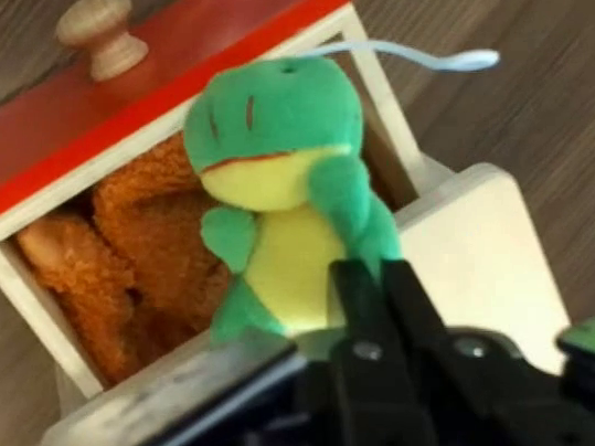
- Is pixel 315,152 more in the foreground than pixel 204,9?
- Yep
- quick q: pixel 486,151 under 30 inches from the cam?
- Yep
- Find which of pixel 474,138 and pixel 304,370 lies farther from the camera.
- Pixel 474,138 is the more distant one.
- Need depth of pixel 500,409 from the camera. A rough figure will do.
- Its depth is about 4 inches.
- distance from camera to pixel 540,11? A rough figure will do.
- Maybe 13 inches.
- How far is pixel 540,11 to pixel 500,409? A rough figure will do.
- Roughly 10 inches.
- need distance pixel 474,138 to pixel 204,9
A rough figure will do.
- My estimate is 6 inches.
